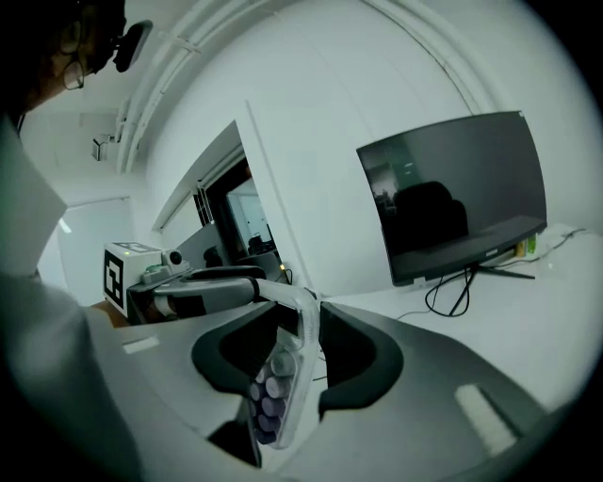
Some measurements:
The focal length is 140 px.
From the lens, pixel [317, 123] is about 521 millimetres away.
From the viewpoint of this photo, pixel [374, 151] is 292 millimetres away.
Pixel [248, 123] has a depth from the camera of 612 millimetres.
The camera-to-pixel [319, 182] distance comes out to 580 millimetres.
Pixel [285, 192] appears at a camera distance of 644 millimetres.
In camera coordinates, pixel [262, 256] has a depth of 633 millimetres.
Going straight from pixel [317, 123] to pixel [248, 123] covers 380 millimetres.
